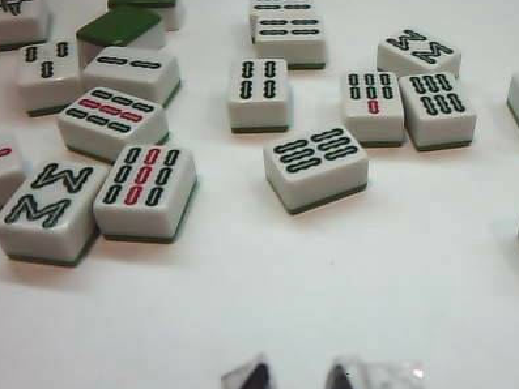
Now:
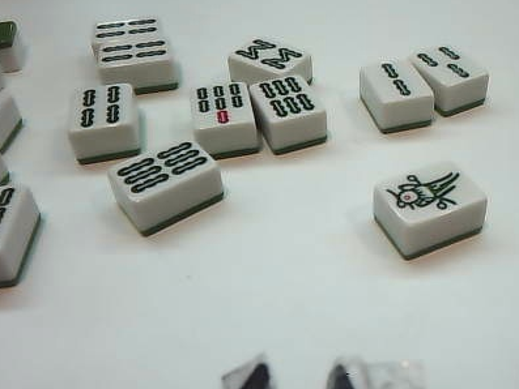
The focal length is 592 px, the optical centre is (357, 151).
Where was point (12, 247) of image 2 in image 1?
[175, 207]
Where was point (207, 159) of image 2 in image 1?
[357, 149]
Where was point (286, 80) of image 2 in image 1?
[437, 76]
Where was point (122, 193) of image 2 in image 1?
[276, 171]
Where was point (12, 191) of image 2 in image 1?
[177, 153]
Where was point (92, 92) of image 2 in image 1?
[250, 64]
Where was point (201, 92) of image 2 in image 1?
[353, 78]
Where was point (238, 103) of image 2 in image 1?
[388, 95]
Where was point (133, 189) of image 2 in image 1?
[289, 169]
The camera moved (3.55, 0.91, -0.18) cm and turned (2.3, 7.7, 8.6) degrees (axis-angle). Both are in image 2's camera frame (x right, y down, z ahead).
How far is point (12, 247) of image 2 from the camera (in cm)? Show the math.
Same point in image 1: (175, 207)
Lens distortion: small
Without the rotation = (175, 207) rotated by (-2.3, -7.7, -8.6) degrees = (96, 269)
Shift in x = 96 − 12 = 84 px
Pixels from centre = 96 − 357 = -261 px
Depth = (focal length × move right − pixels from centre × move ahead) ÷ shift = (592 × 3.55 − (-261) × (-0.18)) ÷ 84 = (2101.6 − 46.98) ÷ 84 = 2054.62 ÷ 84 = 24.5 cm
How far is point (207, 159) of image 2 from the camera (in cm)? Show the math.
Same point in image 1: (357, 149)
Lens distortion: small
Without the rotation = (357, 149) rotated by (-2.3, -7.7, -8.6) degrees = (279, 179)
Shift in x = 279 − 207 = 72 px
Pixels from centre = 279 − 357 = -78 px
Depth = (focal length × move right − pixels from centre × move ahead) ÷ shift = (592 × 3.55 − (-78) × (-0.18)) ÷ 72 = (2101.6 − 14.04) ÷ 72 = 2087.56 ÷ 72 = 29.0 cm
